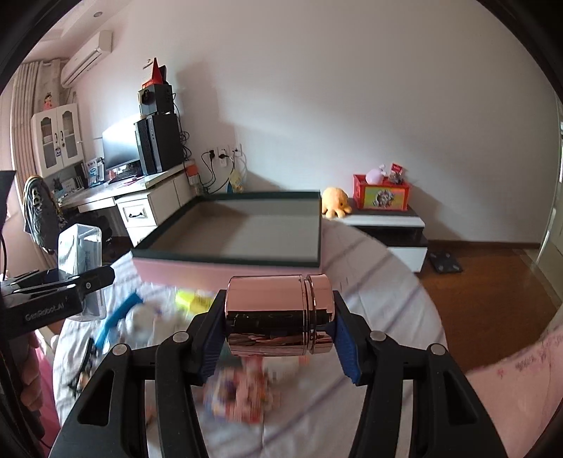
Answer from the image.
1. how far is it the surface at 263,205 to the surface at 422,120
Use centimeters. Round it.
131 centimeters
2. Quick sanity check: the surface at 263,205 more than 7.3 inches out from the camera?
yep
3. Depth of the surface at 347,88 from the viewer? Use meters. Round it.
1.01 meters
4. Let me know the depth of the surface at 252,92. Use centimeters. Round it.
110 centimeters
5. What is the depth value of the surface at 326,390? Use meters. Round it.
0.15 meters
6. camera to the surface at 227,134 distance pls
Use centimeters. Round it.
126 centimeters
